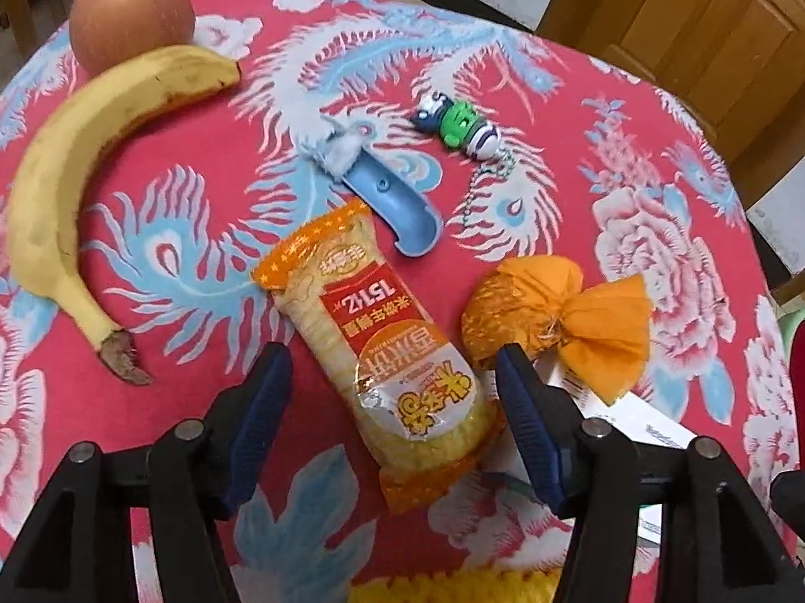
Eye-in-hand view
**Question:** From the viewpoint of someone looking back toward the camera, is the crumpled orange wrapper at [559, 318] on their right or left? Format: JSON
**Answer:** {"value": "left"}

**Question:** If objects in the photo were listed from top to bottom, which of the banana at [70, 168] or the apple at [132, 12] would come earlier? Format: JSON
**Answer:** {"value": "the apple"}

**Question:** Taking image rows numbered from the top, is the row of the apple at [132, 12] minus the row of the orange snack packet at [377, 331] positive or negative? Format: JSON
**Answer:** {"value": "negative"}

**Question:** If the orange snack packet at [377, 331] is tapped gently on its left side as the camera sees it, so it shifts a bit, are the apple at [132, 12] and the orange snack packet at [377, 331] closer together or further apart afterwards? Format: JSON
**Answer:** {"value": "further apart"}

**Question:** In this photo, which way should my eyes move to go from the banana at [70, 168] to the small keychain toy at [461, 129], left or right? Format: JSON
**Answer:** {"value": "right"}

**Question:** As a diptych made by cutting this image in two, which panel shows the apple at [132, 12], left or right? Format: JSON
**Answer:** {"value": "left"}

